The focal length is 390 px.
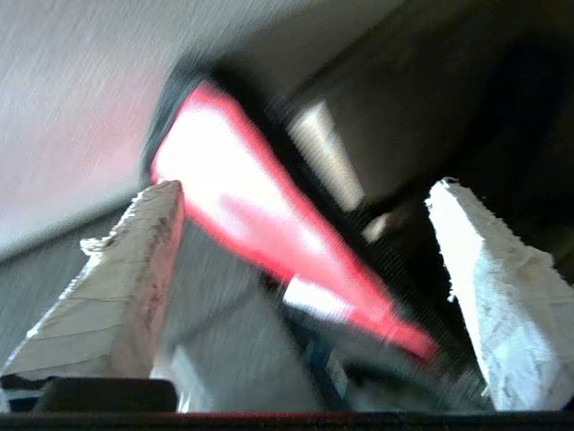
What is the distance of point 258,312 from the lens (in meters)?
0.792

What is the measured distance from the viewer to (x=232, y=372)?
2.503 ft

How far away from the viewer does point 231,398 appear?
0.759 m

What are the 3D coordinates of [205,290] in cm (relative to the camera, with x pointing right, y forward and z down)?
(-15.3, 72.7, 14.1)

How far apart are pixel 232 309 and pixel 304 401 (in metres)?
0.256

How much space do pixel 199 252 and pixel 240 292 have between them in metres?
0.112

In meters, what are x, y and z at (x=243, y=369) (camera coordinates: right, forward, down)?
(-0.087, 0.771, 0.308)

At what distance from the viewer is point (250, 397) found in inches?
30.42

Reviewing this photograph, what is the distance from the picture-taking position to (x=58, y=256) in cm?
64.7

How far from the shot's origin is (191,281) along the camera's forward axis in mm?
718

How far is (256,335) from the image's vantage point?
78.6 centimetres

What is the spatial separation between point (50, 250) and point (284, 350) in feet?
1.590

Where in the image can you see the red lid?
[226,179]

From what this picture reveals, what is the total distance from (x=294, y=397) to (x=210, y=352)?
210 mm

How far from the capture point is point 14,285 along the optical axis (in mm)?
623
